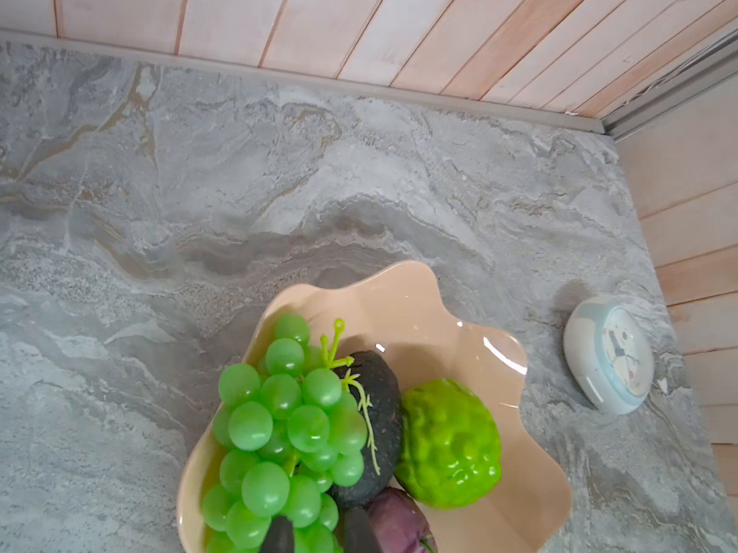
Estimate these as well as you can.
(1) If the small white clock located at (608,349) drifted to the left in the image, would it gain clearance from the bright green bumpy ball located at (449,458)?
A. yes
B. no
Solution: B. no
(2) Poking the small white clock located at (608,349) so it drifts toward the bright green bumpy ball located at (449,458): right or left side, as the camera sees it?
A. right
B. left
Solution: A. right
